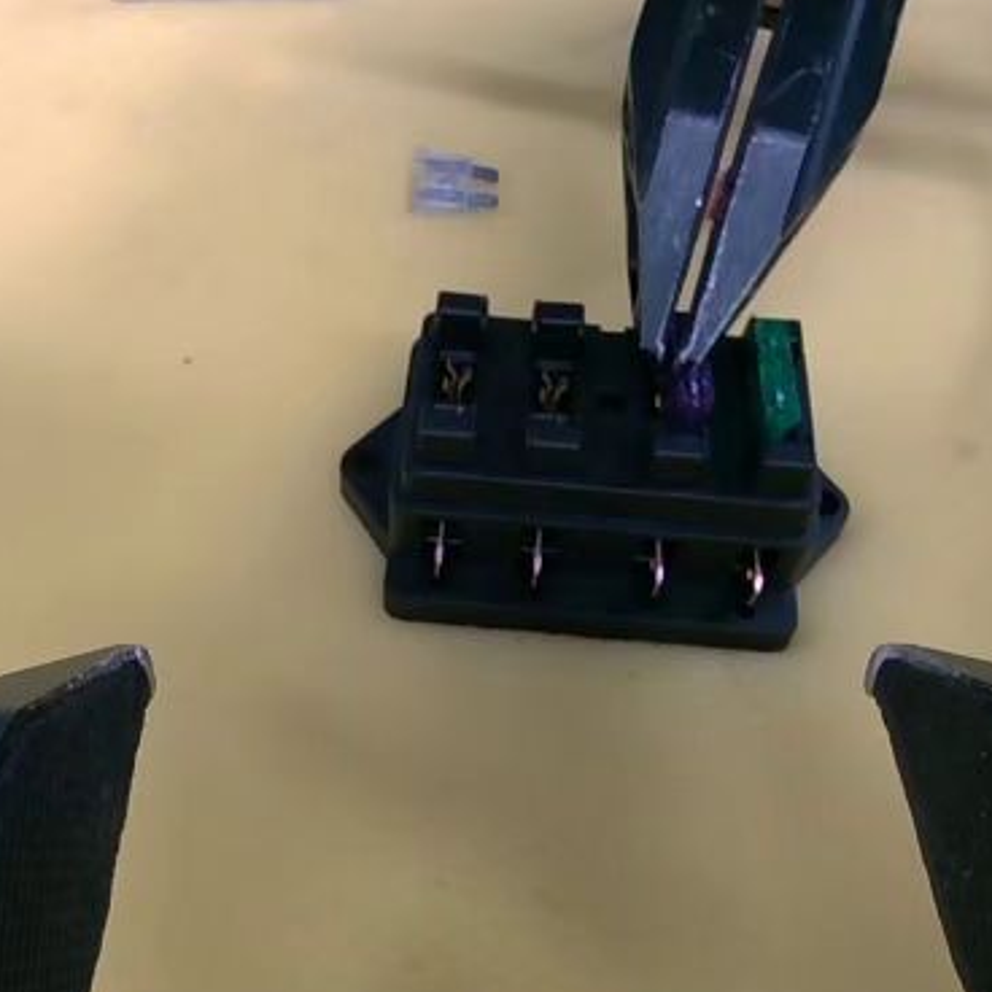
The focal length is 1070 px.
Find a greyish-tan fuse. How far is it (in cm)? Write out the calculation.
Position in the image: (459, 181)
Endpoints: (413, 181), (497, 181)
Span in pixels = 497 - 413 = 84 px
True span ≈ 1.9 cm
Distance = focal length × true span / span in pixels = 1070 × 1.9 / 84 = 24.2 cm
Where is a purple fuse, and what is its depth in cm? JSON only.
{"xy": [688, 389], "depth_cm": 15.4}
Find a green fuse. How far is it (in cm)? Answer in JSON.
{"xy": [783, 384], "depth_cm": 15.3}
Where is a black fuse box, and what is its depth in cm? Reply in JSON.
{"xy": [589, 481], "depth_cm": 15.2}
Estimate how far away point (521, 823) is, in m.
0.151
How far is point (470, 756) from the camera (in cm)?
15.9
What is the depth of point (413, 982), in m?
0.131
